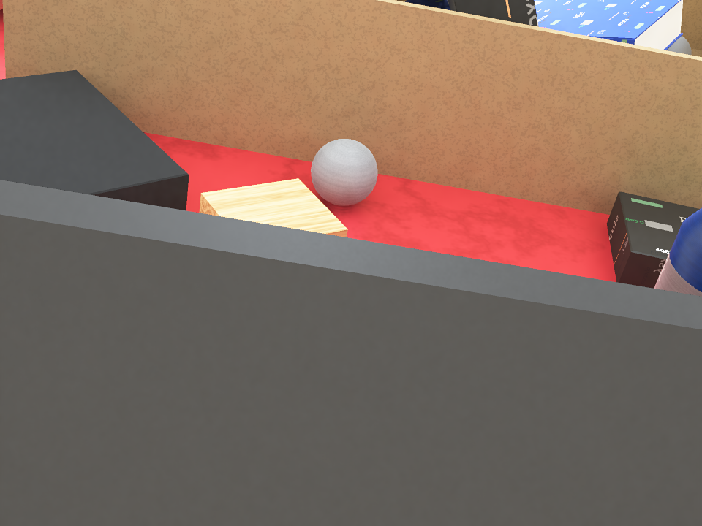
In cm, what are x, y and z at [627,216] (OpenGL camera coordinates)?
(17.8, 3.0, -60.4)

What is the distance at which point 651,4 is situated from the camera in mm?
776

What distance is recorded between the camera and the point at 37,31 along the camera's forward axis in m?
0.610

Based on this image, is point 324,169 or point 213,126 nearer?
point 324,169

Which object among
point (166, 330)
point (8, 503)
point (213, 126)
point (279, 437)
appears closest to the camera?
point (166, 330)

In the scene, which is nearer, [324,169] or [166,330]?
[166,330]

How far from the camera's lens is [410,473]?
348 mm

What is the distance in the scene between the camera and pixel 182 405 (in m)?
0.334

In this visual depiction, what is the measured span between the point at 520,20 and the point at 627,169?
13.1cm

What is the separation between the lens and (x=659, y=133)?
2.048ft

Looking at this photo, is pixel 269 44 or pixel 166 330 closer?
pixel 166 330

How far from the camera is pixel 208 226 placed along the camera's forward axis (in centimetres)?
30.6

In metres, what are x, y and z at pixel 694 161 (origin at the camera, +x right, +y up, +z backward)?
(0.232, 0.069, -0.634)

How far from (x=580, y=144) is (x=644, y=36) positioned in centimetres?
13.6

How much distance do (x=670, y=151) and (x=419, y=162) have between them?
0.168 metres

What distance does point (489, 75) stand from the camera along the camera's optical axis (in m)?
0.609

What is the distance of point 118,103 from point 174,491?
35.0 centimetres

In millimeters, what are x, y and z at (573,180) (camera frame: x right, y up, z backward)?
(153, 57, -647)

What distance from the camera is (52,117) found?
0.558m

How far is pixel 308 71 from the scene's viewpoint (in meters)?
0.614

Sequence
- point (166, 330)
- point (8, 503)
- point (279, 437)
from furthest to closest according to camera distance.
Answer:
1. point (8, 503)
2. point (279, 437)
3. point (166, 330)

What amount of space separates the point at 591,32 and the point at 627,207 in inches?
6.39
